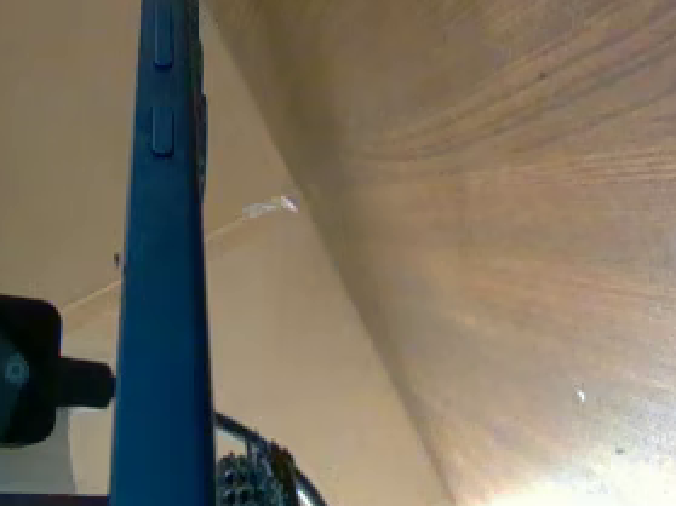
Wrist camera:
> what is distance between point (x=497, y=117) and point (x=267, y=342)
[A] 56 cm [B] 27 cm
[A]
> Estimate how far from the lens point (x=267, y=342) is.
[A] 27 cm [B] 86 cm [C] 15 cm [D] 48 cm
[B]
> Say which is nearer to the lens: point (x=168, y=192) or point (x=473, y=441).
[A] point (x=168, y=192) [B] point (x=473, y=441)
[A]
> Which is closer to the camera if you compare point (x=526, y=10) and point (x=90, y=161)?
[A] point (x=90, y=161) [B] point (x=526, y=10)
[B]
